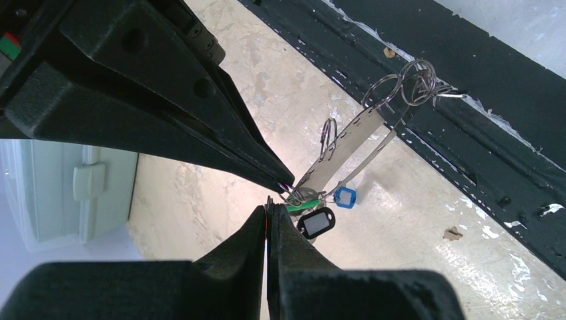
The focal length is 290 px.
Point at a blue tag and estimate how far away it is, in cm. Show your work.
Position in the image: (344, 197)
Edge pixels: (333, 195), (355, 199)
Size in the image = sqrt((355 - 333)^2 + (199 - 195)^2) = 22 px
Real size: about 2.5 cm
Distance from the camera = focal length * real size / size in the image = 290 * 2.5 / 22 = 33.0 cm
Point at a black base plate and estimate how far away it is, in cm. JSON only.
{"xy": [481, 127], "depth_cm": 24.3}
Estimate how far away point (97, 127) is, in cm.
9.3
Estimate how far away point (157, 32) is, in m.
0.086
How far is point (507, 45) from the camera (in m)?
0.221
